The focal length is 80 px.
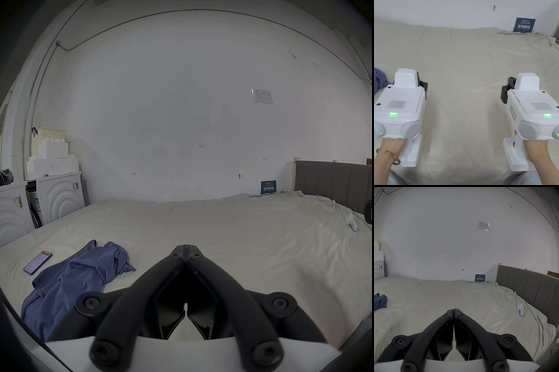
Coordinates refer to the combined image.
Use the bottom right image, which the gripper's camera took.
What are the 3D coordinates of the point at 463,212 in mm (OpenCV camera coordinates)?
(-1, -1145, 958)

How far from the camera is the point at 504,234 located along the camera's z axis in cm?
115.9

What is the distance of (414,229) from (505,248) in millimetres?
1684

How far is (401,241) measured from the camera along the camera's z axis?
0.903m

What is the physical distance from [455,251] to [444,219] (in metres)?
0.615

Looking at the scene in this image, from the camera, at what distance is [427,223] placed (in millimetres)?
921

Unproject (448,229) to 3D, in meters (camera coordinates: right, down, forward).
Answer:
(-0.257, -0.802, 1.016)

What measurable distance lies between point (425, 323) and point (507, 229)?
1774 mm

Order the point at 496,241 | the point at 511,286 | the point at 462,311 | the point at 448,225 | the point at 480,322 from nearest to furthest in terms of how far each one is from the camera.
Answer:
the point at 480,322 → the point at 462,311 → the point at 511,286 → the point at 448,225 → the point at 496,241

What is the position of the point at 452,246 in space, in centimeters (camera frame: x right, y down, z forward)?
(-21.1, -51.7, 109.8)

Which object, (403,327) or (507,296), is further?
(507,296)

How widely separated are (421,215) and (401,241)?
62.9cm

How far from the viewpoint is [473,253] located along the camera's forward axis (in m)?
1.175

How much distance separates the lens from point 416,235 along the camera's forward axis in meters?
0.947

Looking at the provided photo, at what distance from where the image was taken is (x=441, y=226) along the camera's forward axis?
984 mm

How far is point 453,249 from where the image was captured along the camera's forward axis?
1.113 m

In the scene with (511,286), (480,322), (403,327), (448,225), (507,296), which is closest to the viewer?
(403,327)

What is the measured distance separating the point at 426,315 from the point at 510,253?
156.9 cm

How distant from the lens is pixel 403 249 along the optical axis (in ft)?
3.147

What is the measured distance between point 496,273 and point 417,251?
4.588ft

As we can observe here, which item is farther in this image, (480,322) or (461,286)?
(461,286)

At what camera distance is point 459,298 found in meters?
0.630
